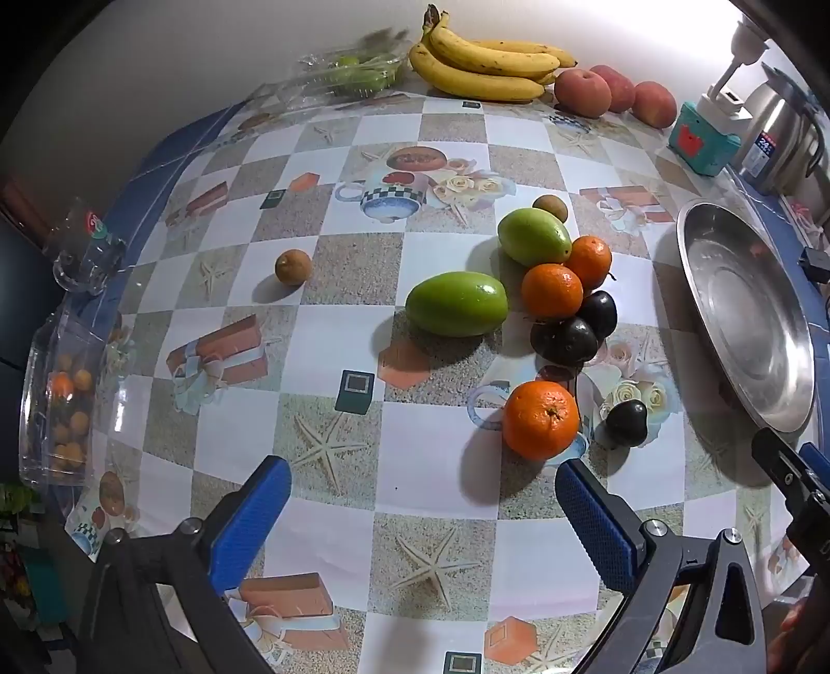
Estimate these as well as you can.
Assuming the lens faces south, is the small round brown fruit at (292, 267) east or west of the green fruit at (454, 303)?
Answer:
East
From which side of the photo should a sideways-moving cover start so that the orange at (540, 417) stays visible longer than the small round brown fruit at (292, 267), left or right?
Answer:
Left
If you convert top-origin pixel y to y-up coordinates using y' = height - y, which has the smaller y', the orange at (540, 417) or the green fruit at (454, 303)?
Answer:
The orange
If the items were listed from top to bottom as they appear in the image, would the small round brown fruit at (292, 267) come before the orange at (540, 417)?
Answer:
Yes
